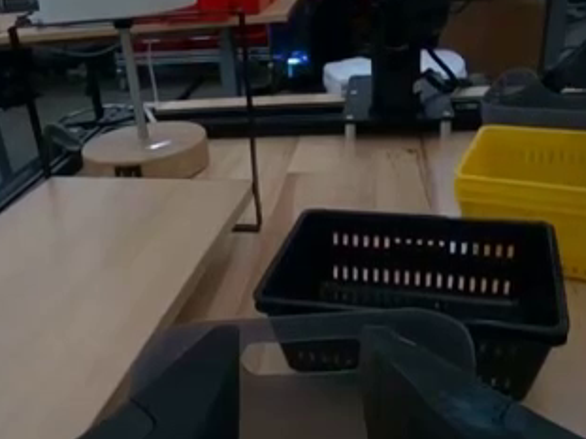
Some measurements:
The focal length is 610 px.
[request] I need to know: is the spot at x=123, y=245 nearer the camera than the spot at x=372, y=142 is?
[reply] Yep.
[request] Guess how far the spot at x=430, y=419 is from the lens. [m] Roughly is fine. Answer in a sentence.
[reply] I'd estimate 0.08 metres.
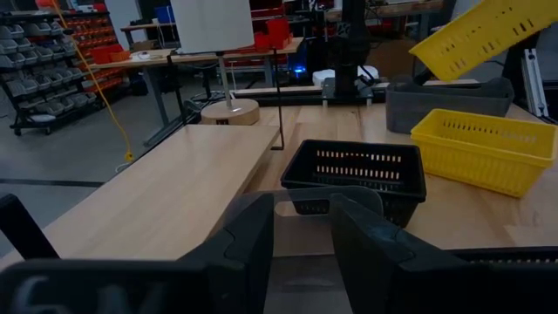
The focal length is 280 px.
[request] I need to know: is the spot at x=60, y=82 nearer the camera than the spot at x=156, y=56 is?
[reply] Nope.
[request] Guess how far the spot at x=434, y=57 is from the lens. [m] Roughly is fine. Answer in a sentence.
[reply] I'd estimate 0.36 metres.
